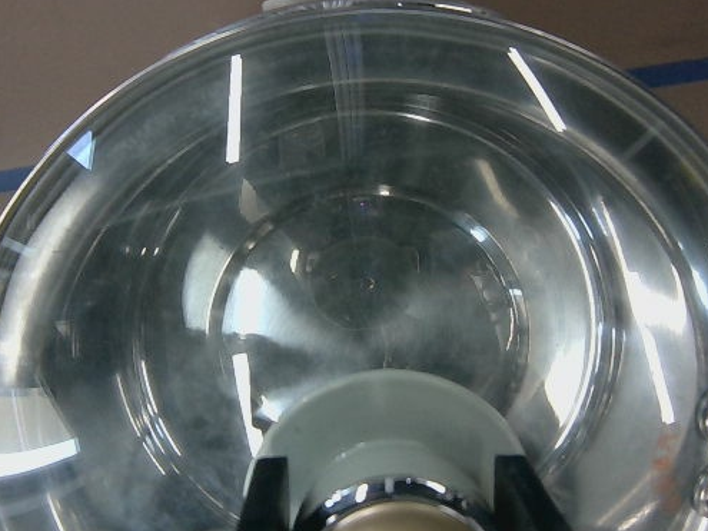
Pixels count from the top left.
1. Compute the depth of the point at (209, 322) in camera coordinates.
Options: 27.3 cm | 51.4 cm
27.3 cm
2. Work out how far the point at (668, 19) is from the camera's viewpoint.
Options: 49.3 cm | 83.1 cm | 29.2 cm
29.2 cm
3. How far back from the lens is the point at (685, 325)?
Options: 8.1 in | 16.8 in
8.1 in
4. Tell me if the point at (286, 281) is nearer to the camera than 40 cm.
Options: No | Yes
Yes
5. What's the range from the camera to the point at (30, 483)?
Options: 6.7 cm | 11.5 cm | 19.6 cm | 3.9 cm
19.6 cm
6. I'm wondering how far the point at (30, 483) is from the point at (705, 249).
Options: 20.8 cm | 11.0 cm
20.8 cm
